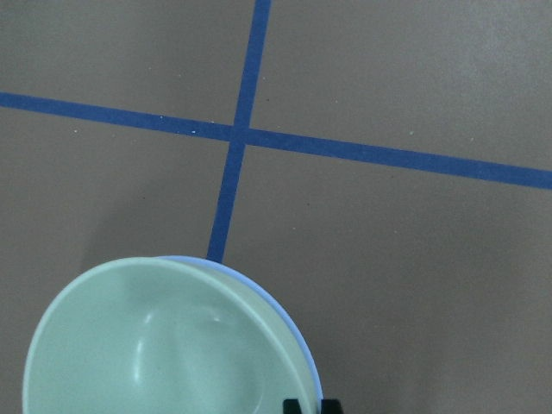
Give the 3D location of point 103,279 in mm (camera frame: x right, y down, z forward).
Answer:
(-80, 34, 184)

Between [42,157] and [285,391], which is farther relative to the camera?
[42,157]

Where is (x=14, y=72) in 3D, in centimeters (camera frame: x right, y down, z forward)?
(-17.9, -9.1, 27.0)

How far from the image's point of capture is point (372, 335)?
0.22m

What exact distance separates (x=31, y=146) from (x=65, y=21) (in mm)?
88

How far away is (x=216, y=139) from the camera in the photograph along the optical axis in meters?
0.24

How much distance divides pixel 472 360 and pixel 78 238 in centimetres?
23.9

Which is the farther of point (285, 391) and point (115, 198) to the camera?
point (115, 198)

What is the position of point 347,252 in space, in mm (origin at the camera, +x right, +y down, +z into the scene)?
(40, 26, 225)

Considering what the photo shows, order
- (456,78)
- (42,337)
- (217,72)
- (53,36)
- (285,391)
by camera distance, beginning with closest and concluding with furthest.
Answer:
(42,337) → (285,391) → (456,78) → (217,72) → (53,36)

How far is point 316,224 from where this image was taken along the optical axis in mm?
229

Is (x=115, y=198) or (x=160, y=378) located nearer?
(x=160, y=378)

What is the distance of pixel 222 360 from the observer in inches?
8.42

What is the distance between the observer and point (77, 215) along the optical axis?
252 mm

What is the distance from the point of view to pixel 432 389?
21.1cm

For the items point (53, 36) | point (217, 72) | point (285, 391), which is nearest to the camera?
point (285, 391)

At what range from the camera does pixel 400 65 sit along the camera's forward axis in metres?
0.23

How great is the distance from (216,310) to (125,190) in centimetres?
9.8

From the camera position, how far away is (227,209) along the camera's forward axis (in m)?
0.24

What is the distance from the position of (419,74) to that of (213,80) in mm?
123

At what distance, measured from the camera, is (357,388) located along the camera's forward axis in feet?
0.71

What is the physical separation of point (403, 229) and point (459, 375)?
8.1cm

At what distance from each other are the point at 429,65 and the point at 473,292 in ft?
0.42
